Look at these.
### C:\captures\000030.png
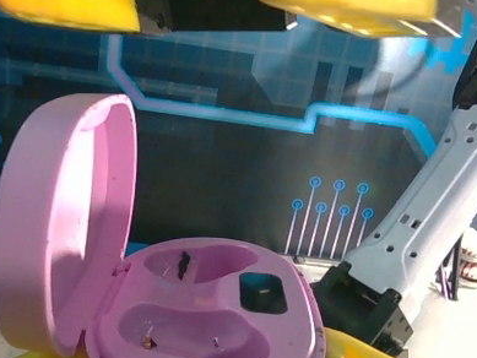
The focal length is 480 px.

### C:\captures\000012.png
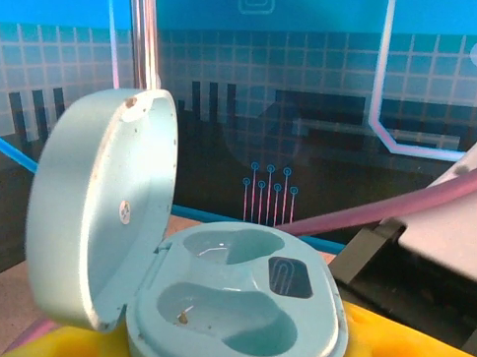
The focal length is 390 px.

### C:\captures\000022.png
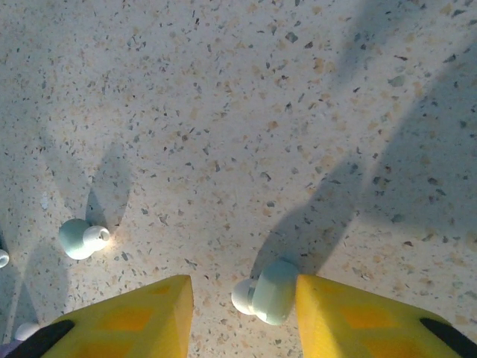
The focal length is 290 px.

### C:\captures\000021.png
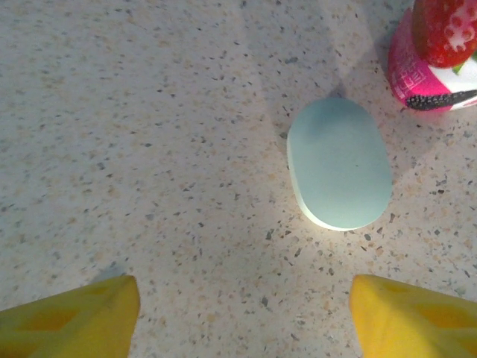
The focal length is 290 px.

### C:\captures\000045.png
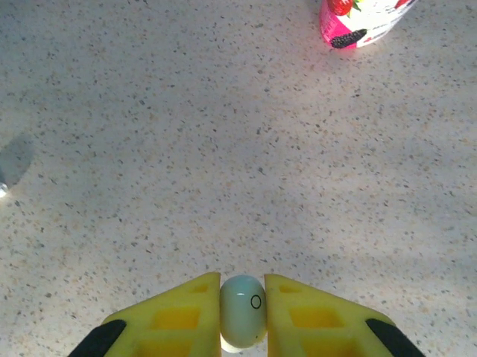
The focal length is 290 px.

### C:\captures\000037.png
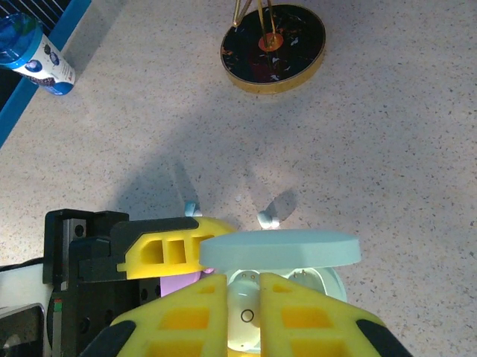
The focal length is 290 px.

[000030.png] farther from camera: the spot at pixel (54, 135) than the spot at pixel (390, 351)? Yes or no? No
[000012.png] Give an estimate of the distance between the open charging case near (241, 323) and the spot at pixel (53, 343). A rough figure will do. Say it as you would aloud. Three centimetres
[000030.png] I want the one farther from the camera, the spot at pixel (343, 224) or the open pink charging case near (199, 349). The spot at pixel (343, 224)
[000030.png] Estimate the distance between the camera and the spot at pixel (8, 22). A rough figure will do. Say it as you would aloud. Sixty centimetres
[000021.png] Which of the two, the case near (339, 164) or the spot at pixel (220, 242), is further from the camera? The spot at pixel (220, 242)
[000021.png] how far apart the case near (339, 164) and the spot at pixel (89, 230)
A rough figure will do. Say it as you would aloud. Thirteen centimetres
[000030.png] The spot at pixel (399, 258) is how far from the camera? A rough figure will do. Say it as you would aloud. Thirty-nine centimetres
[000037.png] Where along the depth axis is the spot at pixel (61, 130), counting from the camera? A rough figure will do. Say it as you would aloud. Fifty centimetres
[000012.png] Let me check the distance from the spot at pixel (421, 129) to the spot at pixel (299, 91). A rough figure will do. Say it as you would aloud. Twenty-three centimetres
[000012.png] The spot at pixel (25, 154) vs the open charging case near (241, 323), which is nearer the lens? The open charging case near (241, 323)
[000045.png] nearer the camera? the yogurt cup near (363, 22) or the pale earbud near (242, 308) The pale earbud
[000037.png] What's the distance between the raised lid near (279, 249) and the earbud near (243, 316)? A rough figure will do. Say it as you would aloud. Three centimetres
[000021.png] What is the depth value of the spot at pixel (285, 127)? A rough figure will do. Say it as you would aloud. Sixteen centimetres
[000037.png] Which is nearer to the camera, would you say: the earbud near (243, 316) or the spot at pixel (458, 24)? The earbud near (243, 316)
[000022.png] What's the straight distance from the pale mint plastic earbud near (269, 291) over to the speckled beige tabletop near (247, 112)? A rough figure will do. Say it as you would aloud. Seven centimetres
